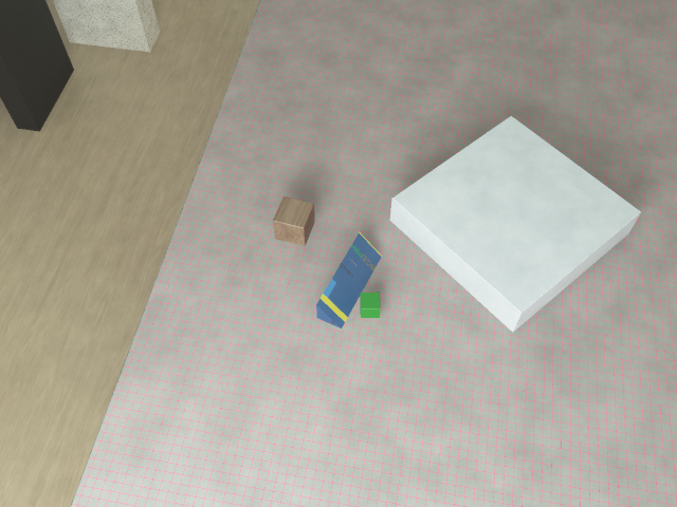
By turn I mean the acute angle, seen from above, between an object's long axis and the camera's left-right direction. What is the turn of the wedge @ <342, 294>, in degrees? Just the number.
63
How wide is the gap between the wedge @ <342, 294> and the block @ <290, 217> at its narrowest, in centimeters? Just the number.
7.2
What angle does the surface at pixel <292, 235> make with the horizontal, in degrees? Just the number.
90
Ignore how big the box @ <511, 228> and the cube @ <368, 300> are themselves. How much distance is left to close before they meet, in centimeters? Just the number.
10.9
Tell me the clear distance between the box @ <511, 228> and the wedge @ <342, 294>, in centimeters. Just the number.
5.3
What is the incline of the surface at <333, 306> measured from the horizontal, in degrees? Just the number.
45
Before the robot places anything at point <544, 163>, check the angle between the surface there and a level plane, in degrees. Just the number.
0
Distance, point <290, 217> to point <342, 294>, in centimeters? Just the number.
13.9
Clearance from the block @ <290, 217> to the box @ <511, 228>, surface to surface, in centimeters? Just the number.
11.5
